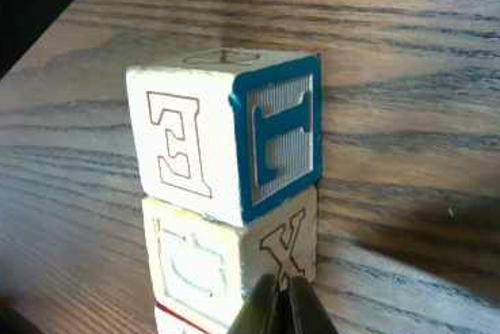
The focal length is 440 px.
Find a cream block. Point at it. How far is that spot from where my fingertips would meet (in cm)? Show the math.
Where the fingertips would meet: at (279, 299), depth ≈ 9.5 cm
Cream block: at (210, 255), depth ≈ 9.3 cm
Forward = object depth − fingertip depth = 9.3 − 9.5 = -0.2 cm
Right of the fingertips ≈ -1.5 cm
Down from the fingertips ≈ -1.0 cm
Straight-line distance = √(forward² + right² + down²) = √((-0.2)² + (-1.5)² + (-1.0)²) = 1.8 cm
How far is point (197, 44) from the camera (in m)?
0.119
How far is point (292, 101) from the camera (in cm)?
9.1
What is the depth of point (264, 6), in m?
0.102
